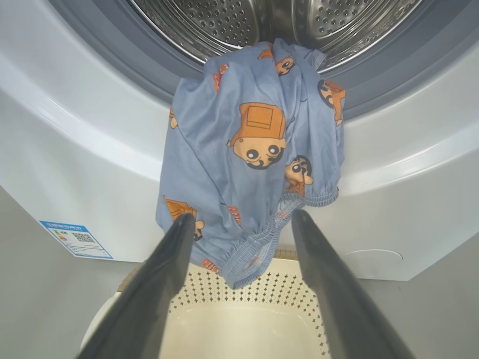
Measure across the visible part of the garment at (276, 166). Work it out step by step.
Real size ≈ 13.8 cm
Edges: (164, 151), (339, 175)
Size in the image = sqrt((339 - 164)^2 + (175 - 151)^2) = 177 px
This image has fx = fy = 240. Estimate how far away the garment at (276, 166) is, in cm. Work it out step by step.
Distance from the camera = focal length * real size / size in the image = 240 * 13.8 / 177 = 18.7 cm
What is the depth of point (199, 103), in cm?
18.1
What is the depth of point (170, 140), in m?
0.183
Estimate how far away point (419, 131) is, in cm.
20.6
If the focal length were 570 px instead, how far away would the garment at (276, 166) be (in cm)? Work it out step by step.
Distance from the camera = focal length * real size / size in the image = 570 * 13.8 / 177 = 44.4 cm
